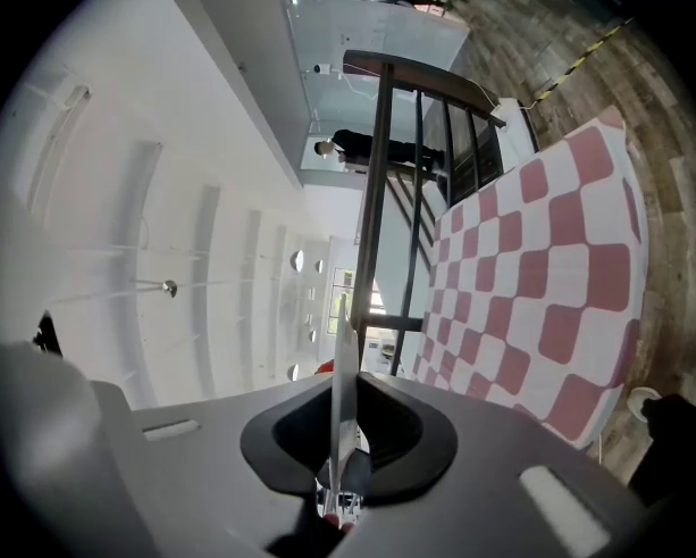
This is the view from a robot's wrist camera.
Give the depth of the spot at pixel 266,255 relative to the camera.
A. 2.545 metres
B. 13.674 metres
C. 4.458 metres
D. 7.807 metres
C. 4.458 metres
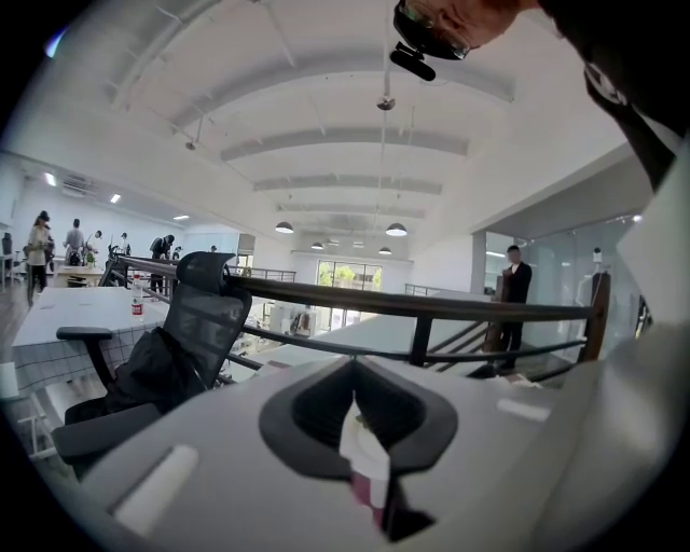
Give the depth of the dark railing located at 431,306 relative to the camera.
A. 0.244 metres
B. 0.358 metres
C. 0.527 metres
C. 0.527 metres
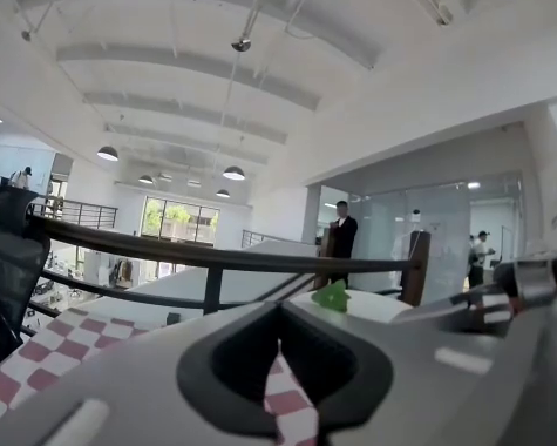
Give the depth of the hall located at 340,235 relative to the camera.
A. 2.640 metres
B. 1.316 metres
A. 2.640 metres
